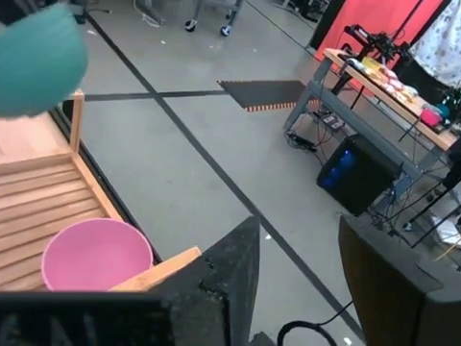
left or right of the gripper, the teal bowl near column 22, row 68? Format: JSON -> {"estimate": "left"}
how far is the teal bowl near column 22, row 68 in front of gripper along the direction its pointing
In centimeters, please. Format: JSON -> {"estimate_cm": 20.1}
